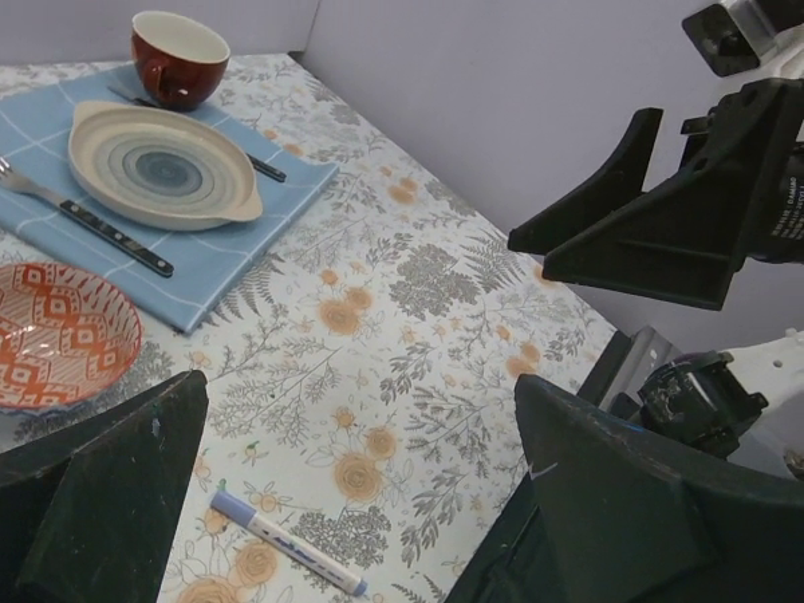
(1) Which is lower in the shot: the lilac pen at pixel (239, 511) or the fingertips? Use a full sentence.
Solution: In the shot, the lilac pen at pixel (239, 511) appears lower than the fingertips.
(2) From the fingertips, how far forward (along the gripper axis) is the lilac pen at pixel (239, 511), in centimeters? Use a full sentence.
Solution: Projected onto the approach axis, the distance from the fingertips to the lilac pen at pixel (239, 511) comes to 4.7 cm.
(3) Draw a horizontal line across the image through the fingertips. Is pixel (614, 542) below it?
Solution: Yes.
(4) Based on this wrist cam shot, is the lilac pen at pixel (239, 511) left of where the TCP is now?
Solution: Yes.
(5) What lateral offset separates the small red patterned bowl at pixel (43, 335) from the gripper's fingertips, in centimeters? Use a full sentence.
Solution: Laterally, the small red patterned bowl at pixel (43, 335) lies away from the gripper tips by 23.2 cm left.
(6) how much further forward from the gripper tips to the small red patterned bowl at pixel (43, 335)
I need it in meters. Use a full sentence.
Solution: The gripper's remaining advance to be level with the small red patterned bowl at pixel (43, 335) is 0.150 m.
